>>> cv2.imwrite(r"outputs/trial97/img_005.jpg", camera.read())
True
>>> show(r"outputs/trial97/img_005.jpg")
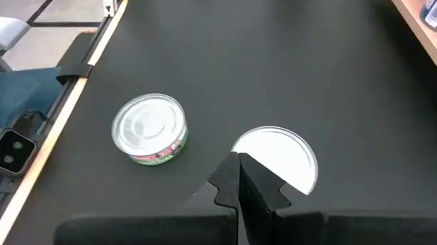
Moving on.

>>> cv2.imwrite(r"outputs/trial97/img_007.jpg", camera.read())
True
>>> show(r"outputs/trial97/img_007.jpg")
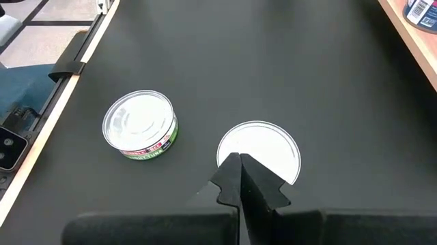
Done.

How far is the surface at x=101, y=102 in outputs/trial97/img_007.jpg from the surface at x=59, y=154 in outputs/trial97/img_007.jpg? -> 8.9cm
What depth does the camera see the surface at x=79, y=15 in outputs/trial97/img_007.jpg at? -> 192.4cm
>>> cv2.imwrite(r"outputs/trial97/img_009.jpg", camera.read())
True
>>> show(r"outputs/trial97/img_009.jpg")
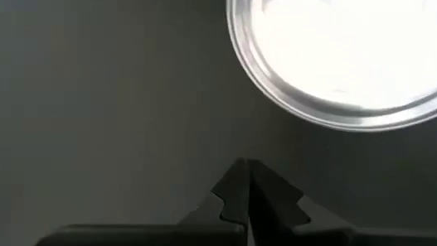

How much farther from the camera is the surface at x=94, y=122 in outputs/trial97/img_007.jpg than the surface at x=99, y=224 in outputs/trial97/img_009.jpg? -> 15.5cm
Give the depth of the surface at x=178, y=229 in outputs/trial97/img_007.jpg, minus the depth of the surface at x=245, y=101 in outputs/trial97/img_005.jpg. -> -28.3cm
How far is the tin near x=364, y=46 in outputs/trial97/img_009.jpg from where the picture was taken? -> 10.0cm
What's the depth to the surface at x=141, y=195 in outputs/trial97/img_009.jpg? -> 14.4cm
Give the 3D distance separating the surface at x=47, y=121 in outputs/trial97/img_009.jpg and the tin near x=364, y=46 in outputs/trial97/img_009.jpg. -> 17.3cm
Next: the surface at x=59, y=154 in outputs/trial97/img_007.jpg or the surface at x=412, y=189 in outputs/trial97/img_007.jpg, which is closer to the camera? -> the surface at x=412, y=189 in outputs/trial97/img_007.jpg
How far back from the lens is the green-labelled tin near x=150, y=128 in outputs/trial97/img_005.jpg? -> 26.6cm
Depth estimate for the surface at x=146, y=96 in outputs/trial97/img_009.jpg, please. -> 14.3cm
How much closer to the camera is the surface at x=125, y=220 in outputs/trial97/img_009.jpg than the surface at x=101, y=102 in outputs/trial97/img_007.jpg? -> 17.7cm
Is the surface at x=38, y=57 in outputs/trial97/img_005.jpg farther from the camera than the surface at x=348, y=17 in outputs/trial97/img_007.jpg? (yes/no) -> yes
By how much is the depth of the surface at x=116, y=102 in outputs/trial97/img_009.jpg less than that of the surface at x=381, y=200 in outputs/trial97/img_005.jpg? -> 8.7cm
